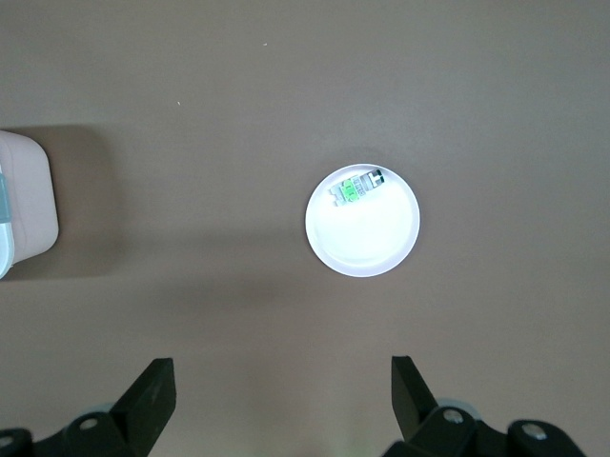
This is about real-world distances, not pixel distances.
[request] distance from the spot at pixel (236, 96) to the spot at pixel (473, 68)?
[reply] 37.5 cm.
[request] What's the range from the camera to the spot at pixel (335, 381)?
[reply] 65.5 cm.
[request] Looking at this photo, what's the depth of the spot at pixel (348, 197)?
[reply] 57.8 cm.
[request] Report the depth value at the spot at pixel (138, 345).
[reply] 65.5 cm.
[request] i need the depth for the spot at pixel (236, 96)
[reply] 58.9 cm.
[request] Estimate the distance between the camera and the spot at pixel (218, 85).
[reply] 58.7 cm.
